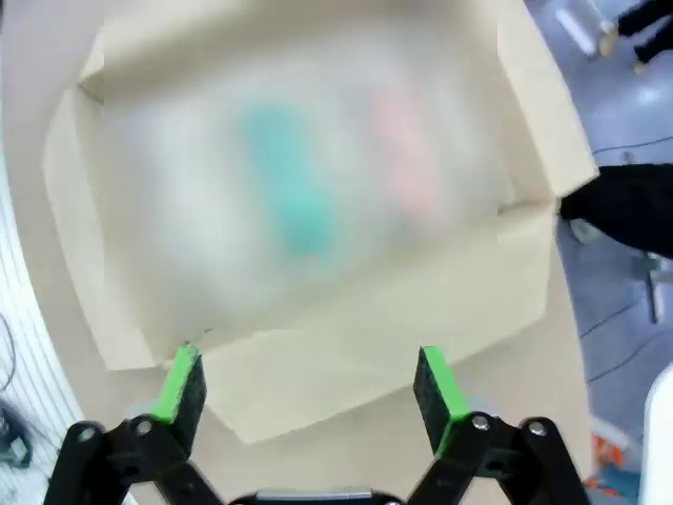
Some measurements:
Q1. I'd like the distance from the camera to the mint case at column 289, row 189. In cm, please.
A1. Approximately 35.5cm

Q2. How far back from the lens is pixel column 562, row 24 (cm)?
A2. Approximately 132.2cm

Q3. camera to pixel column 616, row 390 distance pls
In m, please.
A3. Approximately 1.422m

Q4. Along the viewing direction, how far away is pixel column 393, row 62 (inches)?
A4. Approximately 14.1in

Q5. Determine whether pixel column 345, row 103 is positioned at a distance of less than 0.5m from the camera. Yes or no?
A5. Yes

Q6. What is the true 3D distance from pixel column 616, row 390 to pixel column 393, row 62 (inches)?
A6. Approximately 74.3in

